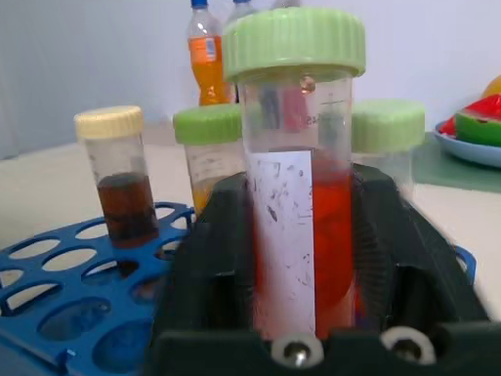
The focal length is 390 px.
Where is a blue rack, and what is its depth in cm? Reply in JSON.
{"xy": [61, 351], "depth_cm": 13.4}
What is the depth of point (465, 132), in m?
0.401
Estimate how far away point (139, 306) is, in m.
0.157
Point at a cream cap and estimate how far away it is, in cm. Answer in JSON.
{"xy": [122, 121], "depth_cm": 18.8}
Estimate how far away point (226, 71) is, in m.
0.084
